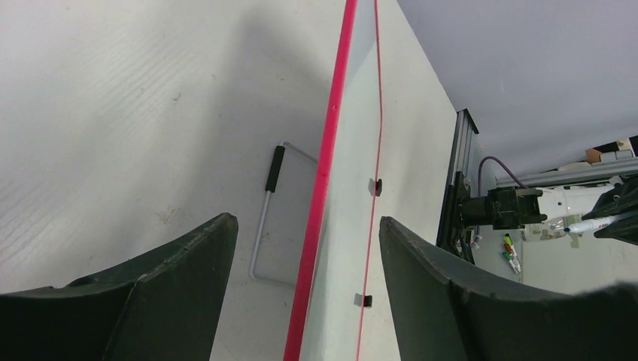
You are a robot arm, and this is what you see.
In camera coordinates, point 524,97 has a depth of 77 centimeters.
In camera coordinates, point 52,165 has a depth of 21 centimeters.
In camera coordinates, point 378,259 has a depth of 47 centimeters.
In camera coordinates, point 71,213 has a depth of 22 centimeters.
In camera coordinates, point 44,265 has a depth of 20 centimeters.
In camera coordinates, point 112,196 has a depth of 24 centimeters.
